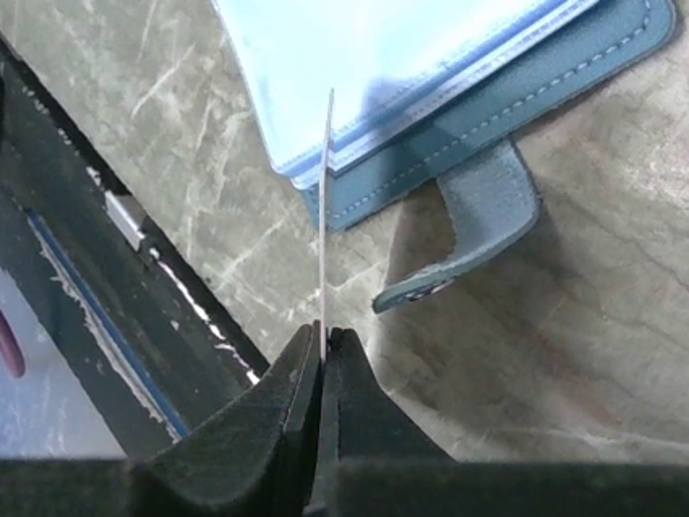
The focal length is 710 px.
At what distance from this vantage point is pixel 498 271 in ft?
0.516

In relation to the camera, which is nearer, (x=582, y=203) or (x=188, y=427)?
(x=582, y=203)

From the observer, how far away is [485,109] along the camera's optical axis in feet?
0.465

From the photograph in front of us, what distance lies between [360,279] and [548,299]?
0.057 metres

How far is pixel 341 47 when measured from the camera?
0.509 ft

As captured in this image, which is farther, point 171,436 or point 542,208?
point 171,436

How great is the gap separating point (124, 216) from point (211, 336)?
6.7cm

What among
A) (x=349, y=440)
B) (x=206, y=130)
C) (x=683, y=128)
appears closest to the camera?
(x=349, y=440)

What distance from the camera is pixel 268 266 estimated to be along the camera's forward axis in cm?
22.1

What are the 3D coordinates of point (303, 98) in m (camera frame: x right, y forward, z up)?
(-0.010, 0.169, 0.038)

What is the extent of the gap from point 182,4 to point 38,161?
15.1cm

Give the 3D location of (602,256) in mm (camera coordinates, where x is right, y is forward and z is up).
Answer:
(51, 138, 0)

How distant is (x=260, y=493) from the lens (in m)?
0.063

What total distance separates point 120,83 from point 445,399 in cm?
16.9

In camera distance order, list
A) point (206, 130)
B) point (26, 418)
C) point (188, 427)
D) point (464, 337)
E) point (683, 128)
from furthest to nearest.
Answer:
point (26, 418), point (188, 427), point (206, 130), point (464, 337), point (683, 128)

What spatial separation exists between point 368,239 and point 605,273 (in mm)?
66

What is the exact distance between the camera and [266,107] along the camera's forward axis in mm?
179

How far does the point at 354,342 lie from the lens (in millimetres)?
131

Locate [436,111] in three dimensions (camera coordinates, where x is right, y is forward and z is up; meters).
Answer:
(0.019, 0.147, 0.031)

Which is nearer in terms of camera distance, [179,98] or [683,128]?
[683,128]

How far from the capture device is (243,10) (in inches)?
6.93

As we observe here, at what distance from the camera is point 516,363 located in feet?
0.526

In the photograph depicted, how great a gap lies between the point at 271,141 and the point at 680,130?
9.8cm
